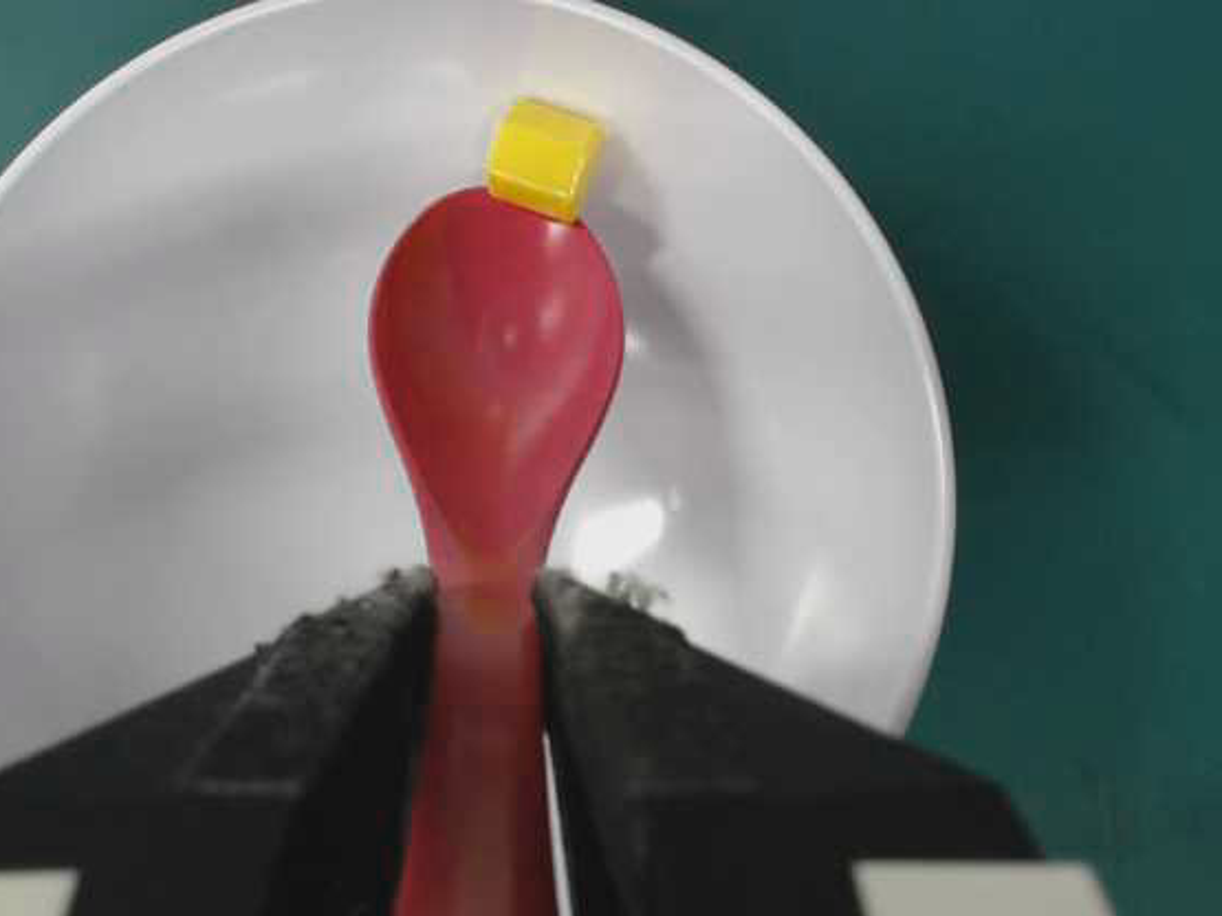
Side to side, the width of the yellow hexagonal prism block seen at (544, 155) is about 14 mm.
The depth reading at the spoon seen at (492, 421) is 184 mm.
